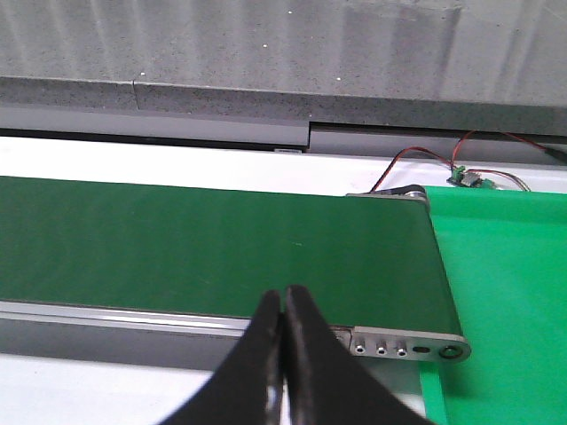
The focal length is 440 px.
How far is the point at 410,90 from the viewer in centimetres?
55.2

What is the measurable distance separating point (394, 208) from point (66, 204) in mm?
303

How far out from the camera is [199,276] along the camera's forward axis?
342 millimetres

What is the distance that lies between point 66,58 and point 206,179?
0.905ft

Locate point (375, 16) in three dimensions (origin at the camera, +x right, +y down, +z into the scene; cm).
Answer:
(16.9, -36.0, 80.2)

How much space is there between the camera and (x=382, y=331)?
30.6 cm

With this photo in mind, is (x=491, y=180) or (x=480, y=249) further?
(x=491, y=180)

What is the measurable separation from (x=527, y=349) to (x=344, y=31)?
1.830ft

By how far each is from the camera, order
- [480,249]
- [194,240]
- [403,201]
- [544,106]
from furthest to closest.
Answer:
1. [544,106]
2. [480,249]
3. [403,201]
4. [194,240]

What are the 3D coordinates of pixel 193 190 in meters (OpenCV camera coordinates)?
(-0.088, -0.022, 0.427)

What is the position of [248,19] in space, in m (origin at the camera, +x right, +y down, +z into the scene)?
(-0.061, -0.343, 0.771)

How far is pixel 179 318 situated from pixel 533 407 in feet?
0.89

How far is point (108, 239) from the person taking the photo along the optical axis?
14.62 inches

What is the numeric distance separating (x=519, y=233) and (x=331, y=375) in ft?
1.58

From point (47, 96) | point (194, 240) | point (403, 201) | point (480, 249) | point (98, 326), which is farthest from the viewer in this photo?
point (47, 96)

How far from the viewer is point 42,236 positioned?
14.58 inches

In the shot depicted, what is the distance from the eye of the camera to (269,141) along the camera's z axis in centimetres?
61.1

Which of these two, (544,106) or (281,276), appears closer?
(281,276)

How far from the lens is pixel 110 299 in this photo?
32.4cm

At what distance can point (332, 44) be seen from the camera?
681 millimetres

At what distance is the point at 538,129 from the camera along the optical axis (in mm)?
546

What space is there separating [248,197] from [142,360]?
16.8 centimetres

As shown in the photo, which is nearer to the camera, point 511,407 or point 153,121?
point 511,407
